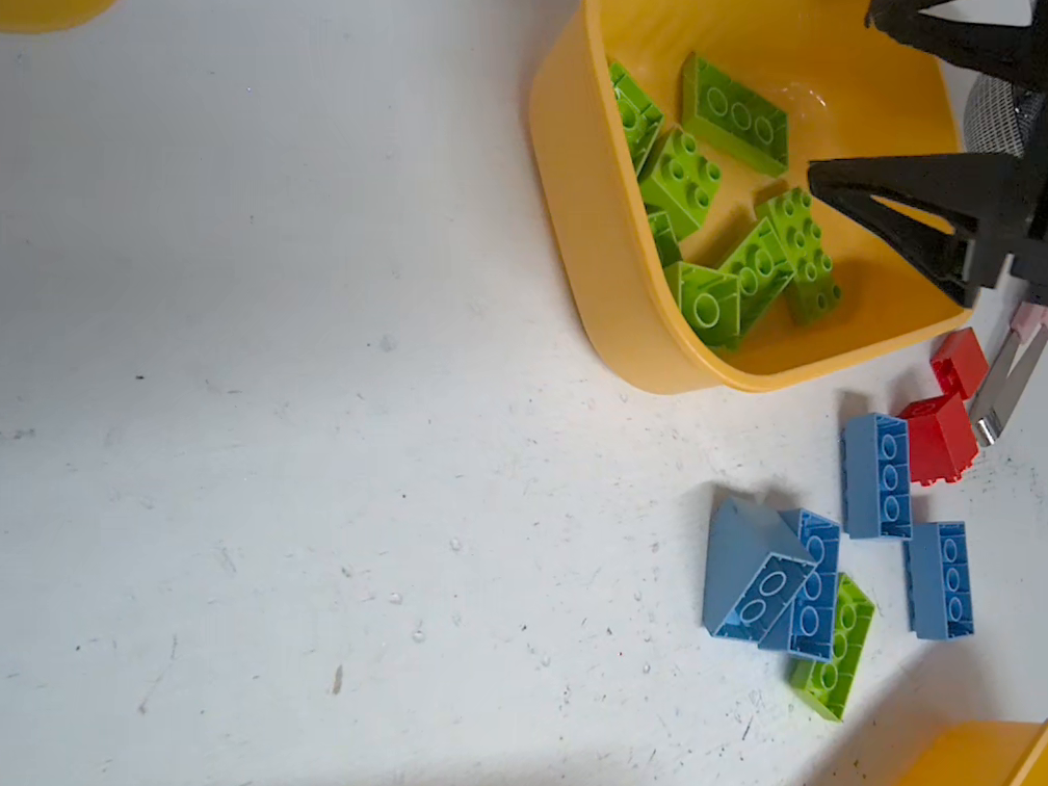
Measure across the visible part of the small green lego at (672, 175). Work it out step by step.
Real size ~ 3.3 cm
Opposite edges: (652, 155), (708, 211)
Size in pixels = sqrt((708 - 652)**2 + (211 - 155)**2) = 79 px
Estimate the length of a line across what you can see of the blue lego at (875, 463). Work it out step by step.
Real size ~ 6.3 cm
Opposite edges: (874, 414), (877, 537)
Size in pixels = sqrt((877 - 874)**2 + (537 - 414)**2) = 123 px
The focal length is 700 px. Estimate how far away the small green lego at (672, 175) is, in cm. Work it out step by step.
Distance from the camera = focal length * real size / size in pixels = 700 * 3.3 / 79 = 29.2 cm
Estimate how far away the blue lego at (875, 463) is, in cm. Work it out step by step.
Distance from the camera = focal length * real size / size in pixels = 700 * 6.3 / 123 = 35.9 cm
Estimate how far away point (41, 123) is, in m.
0.193
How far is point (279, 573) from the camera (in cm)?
21.7
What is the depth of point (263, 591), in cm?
21.4
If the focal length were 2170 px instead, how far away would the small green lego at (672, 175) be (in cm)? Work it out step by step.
Distance from the camera = focal length * real size / size in pixels = 2170 * 3.3 / 79 = 90.6 cm
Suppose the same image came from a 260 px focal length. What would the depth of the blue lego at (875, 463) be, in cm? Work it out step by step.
Distance from the camera = focal length * real size / size in pixels = 260 * 6.3 / 123 = 13.3 cm
